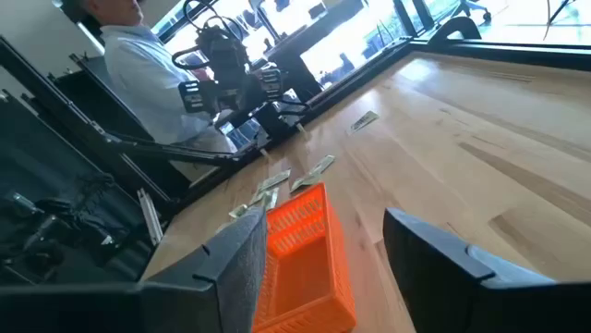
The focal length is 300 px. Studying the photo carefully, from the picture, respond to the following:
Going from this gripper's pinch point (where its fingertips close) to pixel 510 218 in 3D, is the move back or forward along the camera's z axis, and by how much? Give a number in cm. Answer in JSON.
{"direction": "forward", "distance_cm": 12.4}

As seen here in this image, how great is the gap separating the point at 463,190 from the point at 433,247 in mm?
243

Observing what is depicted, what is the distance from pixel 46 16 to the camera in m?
2.415

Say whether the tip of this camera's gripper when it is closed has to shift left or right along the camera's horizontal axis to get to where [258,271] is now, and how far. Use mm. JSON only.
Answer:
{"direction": "left", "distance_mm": 23}

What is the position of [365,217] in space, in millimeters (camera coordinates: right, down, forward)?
(73, 56, 336)

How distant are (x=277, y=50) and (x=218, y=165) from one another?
1.850 ft

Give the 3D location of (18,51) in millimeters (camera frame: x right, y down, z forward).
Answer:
(-560, -231, 593)

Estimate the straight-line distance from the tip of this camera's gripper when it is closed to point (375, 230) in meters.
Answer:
0.218

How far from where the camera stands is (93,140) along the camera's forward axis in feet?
2.213

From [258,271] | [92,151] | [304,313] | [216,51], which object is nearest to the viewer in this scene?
[258,271]

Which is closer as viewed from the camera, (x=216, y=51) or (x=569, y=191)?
(x=569, y=191)

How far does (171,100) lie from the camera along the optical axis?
0.893m

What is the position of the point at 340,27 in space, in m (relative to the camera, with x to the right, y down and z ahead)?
(0.150, -0.514, 1.098)

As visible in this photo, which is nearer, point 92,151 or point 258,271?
point 258,271

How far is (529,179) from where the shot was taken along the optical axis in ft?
0.816

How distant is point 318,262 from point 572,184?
228mm

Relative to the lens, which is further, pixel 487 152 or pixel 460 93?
pixel 460 93

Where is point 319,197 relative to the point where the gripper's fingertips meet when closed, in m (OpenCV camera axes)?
(0.012, 0.015, 0.227)

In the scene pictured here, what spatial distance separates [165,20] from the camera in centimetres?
276.6

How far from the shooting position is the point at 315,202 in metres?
0.340

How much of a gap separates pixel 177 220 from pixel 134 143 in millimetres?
207

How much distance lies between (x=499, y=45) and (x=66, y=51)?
10.339ft

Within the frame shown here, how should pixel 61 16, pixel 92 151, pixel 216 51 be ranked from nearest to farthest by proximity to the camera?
pixel 216 51 < pixel 92 151 < pixel 61 16

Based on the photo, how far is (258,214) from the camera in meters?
0.099

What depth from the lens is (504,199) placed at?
0.817 ft

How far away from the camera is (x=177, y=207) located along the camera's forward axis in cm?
76.2

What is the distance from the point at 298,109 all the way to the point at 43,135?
6.892ft
